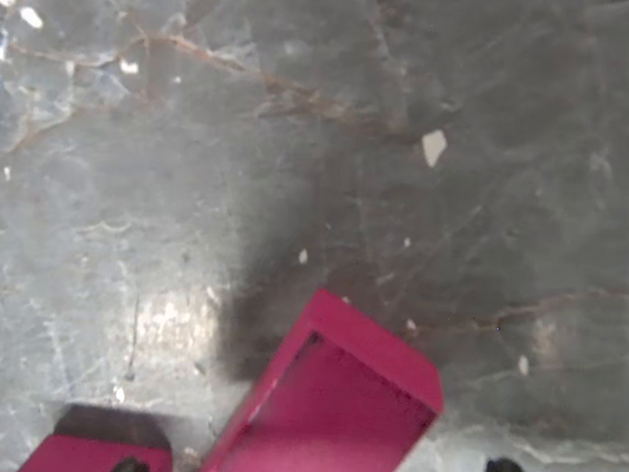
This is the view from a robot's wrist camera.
The point at (x=11, y=429) — depth? A rough figure will do. Tell me briefly.
Around 5 inches.
The pink block at (x=305, y=444) is less than 1.7 inches from camera, true?
No.
How far away from the viewer does the point at (x=132, y=237) sit? A rough figure will do. Tell me briefly.
Around 4 inches.
Please report the distance between the lens and the point at (x=442, y=176). A rough figure will do. Tell me briefly.
Depth: 4 inches.
The point at (x=79, y=373) vs the point at (x=521, y=168): is the first one nearer the camera?
No.
From this vantage point, how far off is the point at (x=1, y=106)? A rough figure will do. Tell me briefly.
I'd say 4 inches.
